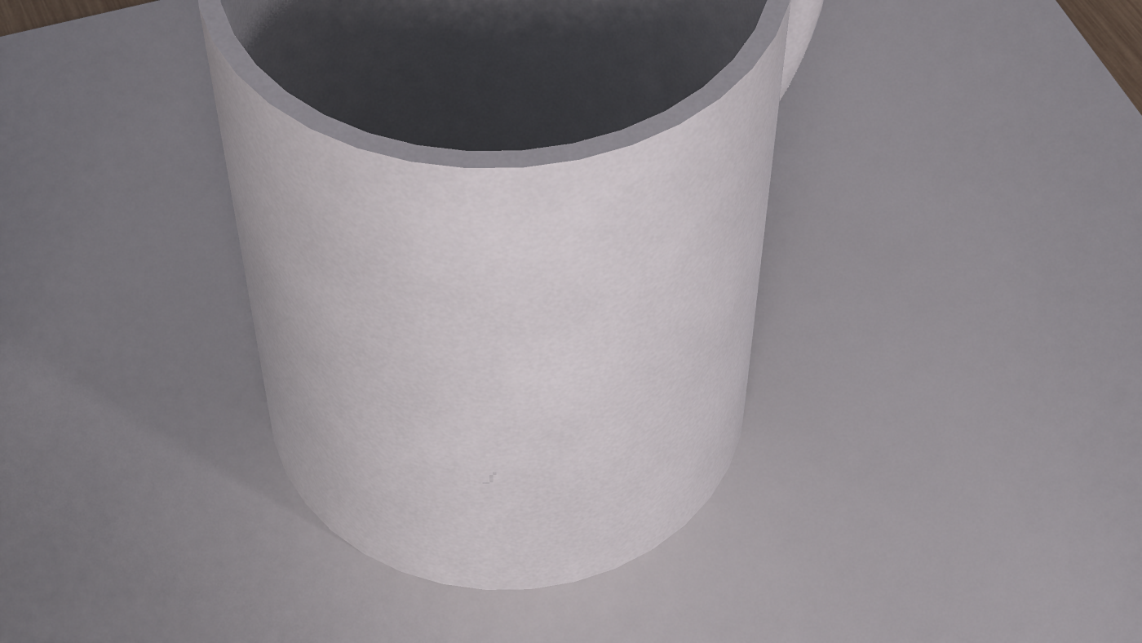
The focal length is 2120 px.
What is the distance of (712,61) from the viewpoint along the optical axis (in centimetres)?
33.7

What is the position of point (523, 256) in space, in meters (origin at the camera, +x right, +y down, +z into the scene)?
(-0.006, -0.009, 0.281)

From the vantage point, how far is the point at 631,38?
351 mm

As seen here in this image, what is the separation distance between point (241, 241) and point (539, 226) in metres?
0.062

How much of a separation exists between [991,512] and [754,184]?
85 millimetres

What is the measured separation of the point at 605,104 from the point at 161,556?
0.107 m

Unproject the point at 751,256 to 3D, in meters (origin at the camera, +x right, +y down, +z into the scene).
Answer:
(0.027, -0.010, 0.318)

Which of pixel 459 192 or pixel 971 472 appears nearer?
pixel 459 192

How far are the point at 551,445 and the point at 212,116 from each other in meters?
0.132

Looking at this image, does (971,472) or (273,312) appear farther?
(971,472)

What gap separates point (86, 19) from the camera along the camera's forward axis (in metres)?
0.430

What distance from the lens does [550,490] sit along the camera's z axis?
0.324 m

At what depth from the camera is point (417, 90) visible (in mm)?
364

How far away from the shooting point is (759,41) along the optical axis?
0.283 metres

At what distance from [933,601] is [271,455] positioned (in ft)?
0.372

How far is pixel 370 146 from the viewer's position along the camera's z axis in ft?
0.887

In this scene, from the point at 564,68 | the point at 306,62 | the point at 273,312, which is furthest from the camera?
the point at 564,68

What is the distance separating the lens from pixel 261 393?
370 mm

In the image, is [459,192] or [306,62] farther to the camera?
[306,62]

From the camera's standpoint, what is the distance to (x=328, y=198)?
282mm

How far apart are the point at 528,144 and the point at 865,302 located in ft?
0.221

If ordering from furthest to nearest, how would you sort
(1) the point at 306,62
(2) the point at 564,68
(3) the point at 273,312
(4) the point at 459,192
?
(2) the point at 564,68 > (1) the point at 306,62 > (3) the point at 273,312 > (4) the point at 459,192

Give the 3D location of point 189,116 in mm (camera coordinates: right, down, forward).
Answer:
(-74, -40, 413)
